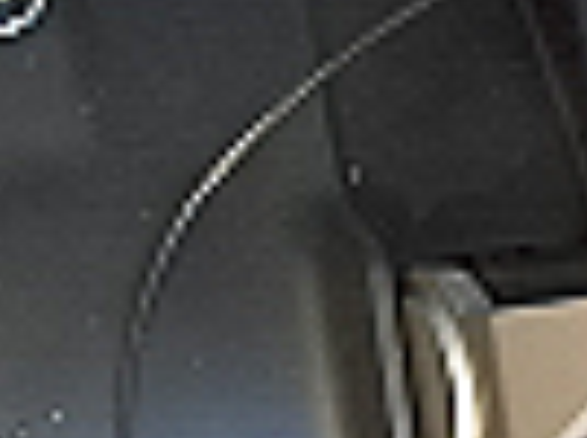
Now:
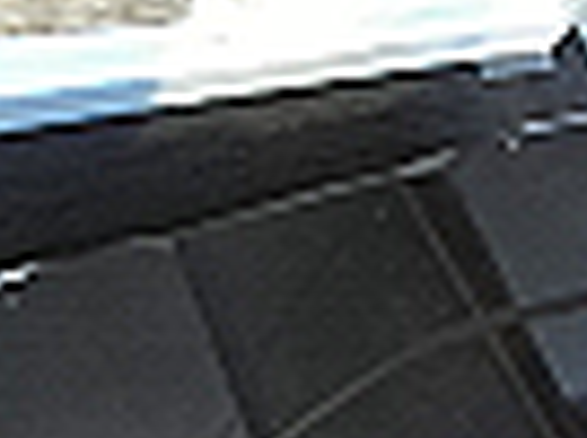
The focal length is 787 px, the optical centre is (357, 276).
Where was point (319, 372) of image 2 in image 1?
[395, 81]
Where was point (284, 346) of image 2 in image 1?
[368, 51]
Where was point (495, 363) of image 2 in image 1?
[557, 120]
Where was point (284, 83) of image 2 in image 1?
out of view
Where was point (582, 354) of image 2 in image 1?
out of view
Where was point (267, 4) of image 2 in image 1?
out of view
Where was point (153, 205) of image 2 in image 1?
out of view
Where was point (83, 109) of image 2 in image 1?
out of view
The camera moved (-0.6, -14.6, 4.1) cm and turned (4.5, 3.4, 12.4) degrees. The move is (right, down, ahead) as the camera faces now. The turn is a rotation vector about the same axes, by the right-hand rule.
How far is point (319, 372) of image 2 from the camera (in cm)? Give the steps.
Same point in image 1: (395, 81)
Lens distortion: small
Corrected for the turn = (395, 81) rotated by (-4.5, -3.4, -12.4) degrees = (313, 146)
Disparity in y = 146 - 372 = -226 px
Pixels from centre = 146 - 276 = -130 px
Depth = (focal length · move down - pixels from centre · move ahead) / disparity = (787 · (-14.6) - (-130) · 4.1) / (-226) = (-11490.2 - (-533)) / (-226) = -10957.2 / (-226) = 48.5 cm
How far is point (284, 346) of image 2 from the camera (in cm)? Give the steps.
Same point in image 1: (368, 51)
Lens distortion: small
Corrected for the turn = (368, 51) rotated by (-4.5, -3.4, -12.4) degrees = (281, 123)
Disparity in y = 123 - 346 = -223 px
Pixels from centre = 123 - 276 = -153 px
Depth = (focal length · move down - pixels from centre · move ahead) / disparity = (787 · (-14.6) - (-153) · 4.1) / (-223) = (-11490.2 - (-627.3)) / (-223) = -10862.9 / (-223) = 48.7 cm
